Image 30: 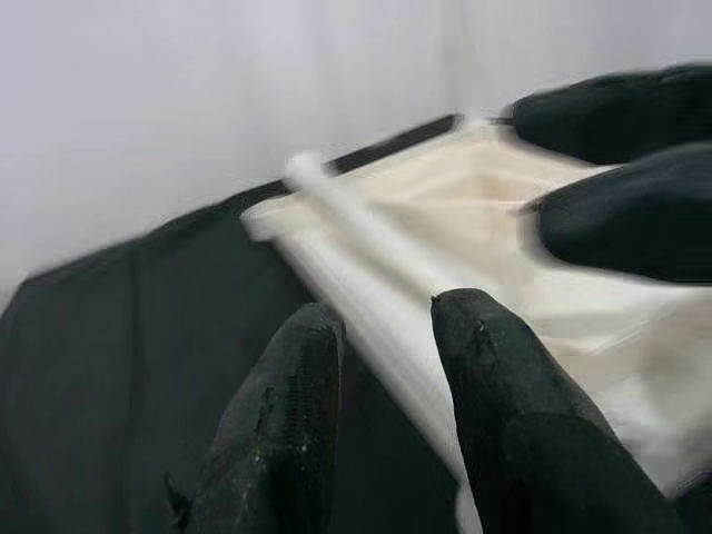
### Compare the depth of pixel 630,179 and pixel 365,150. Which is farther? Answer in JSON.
{"answer": "pixel 365,150"}

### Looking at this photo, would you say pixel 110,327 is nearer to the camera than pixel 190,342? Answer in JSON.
{"answer": false}

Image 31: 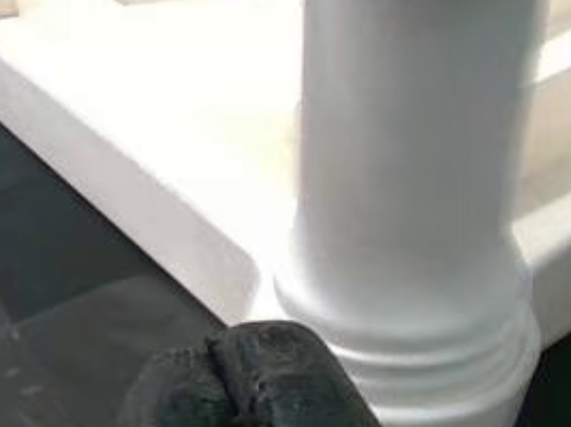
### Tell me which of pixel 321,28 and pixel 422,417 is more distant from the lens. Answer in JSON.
{"answer": "pixel 422,417"}

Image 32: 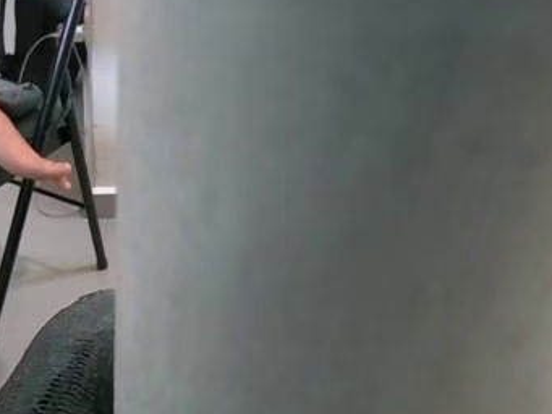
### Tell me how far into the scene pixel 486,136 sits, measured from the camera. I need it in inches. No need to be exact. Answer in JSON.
{"answer_in": 2}

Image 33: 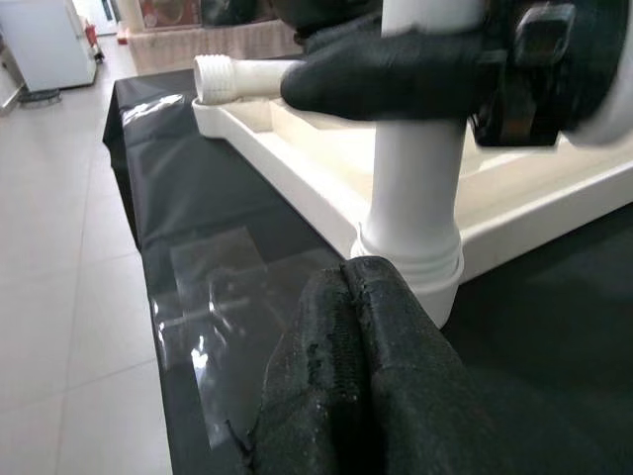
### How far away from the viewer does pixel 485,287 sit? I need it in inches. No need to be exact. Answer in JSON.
{"answer_in": 9}

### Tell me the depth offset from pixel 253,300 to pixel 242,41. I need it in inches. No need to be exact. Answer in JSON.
{"answer_in": 41}

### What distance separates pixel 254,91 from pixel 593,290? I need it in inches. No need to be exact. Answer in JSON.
{"answer_in": 14}

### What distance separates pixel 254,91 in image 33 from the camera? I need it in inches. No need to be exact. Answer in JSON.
{"answer_in": 17}

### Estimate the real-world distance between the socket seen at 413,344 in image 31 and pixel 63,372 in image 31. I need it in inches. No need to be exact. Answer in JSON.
{"answer_in": 4}

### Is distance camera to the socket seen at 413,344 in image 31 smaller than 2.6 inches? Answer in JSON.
{"answer": false}

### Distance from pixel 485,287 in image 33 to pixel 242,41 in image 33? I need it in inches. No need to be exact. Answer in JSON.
{"answer_in": 50}

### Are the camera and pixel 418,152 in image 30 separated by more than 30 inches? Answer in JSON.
{"answer": false}

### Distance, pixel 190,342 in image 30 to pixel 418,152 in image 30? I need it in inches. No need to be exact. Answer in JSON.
{"answer_in": 15}

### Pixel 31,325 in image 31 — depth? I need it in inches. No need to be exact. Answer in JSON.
{"answer_in": 9}

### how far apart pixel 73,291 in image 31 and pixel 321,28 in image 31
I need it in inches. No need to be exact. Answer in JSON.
{"answer_in": 5}

